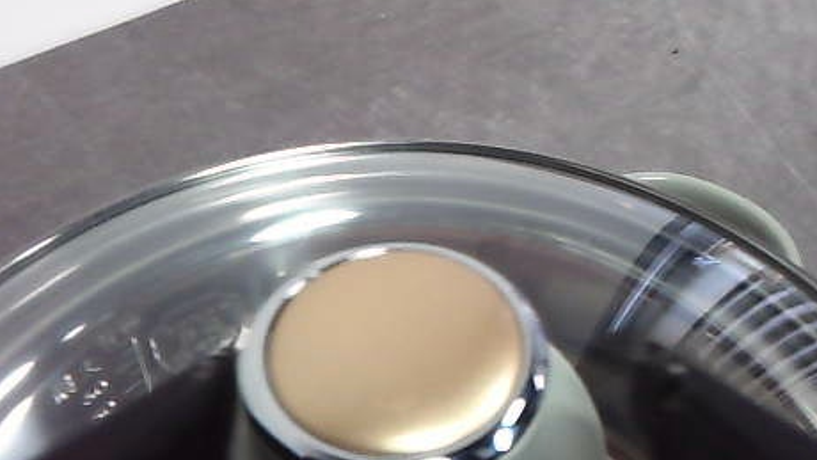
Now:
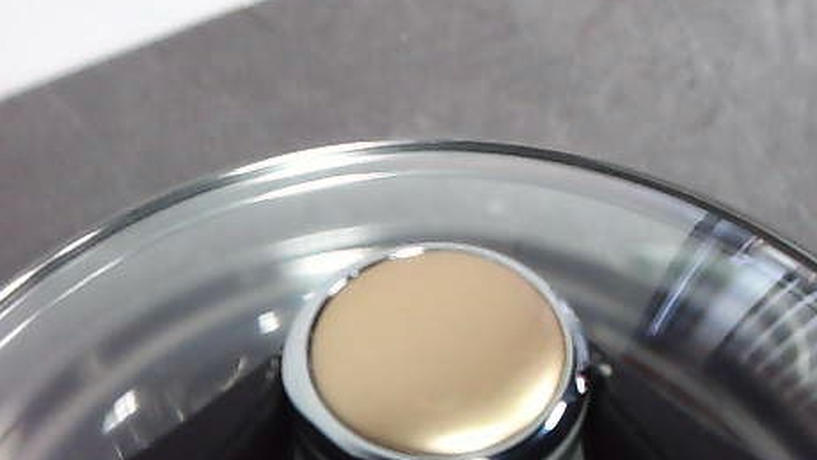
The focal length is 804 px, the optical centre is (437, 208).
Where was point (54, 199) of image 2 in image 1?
[21, 174]
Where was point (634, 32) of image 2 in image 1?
[616, 5]
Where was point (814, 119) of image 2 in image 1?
[799, 82]
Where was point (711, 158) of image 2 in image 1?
[696, 121]
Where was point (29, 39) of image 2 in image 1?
out of view
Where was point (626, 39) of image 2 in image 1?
[607, 12]
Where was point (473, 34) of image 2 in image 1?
[452, 10]
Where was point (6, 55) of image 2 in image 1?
out of view
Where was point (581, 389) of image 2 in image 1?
on the gripper
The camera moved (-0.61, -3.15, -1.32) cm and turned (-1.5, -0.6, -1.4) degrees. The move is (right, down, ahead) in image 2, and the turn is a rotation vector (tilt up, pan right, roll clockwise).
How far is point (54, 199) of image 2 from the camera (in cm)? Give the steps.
Match in image 1: (21, 174)
Lens distortion: small
Without the rotation = (21, 174) rotated by (1.5, 0.6, 1.4) degrees = (32, 143)
Parallax in y = 143 − 199 = -56 px
Pixels from centre = 143 − 208 = -65 px
Depth = (focal length × move down − pixels from centre × move ahead) ÷ parallax = (804 × (-3.15) − (-65) × (-1.32)) ÷ (-56) = (-2532.6 − 85.8) ÷ (-56) = -2618.4 ÷ (-56) = 46.8 cm
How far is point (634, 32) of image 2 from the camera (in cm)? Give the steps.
Match in image 1: (616, 5)
Lens distortion: small
Without the rotation = (616, 5) rotated by (1.5, 0.6, 1.4) degrees = (631, -13)
Parallax in y = -13 − 32 = -45 px
Pixels from centre = -13 − 208 = -221 px
Depth = (focal length × move down − pixels from centre × move ahead) ÷ parallax = (804 × (-3.15) − (-221) × (-1.32)) ÷ (-45) = (-2532.6 − 291.72) ÷ (-45) = -2824.32 ÷ (-45) = 62.8 cm
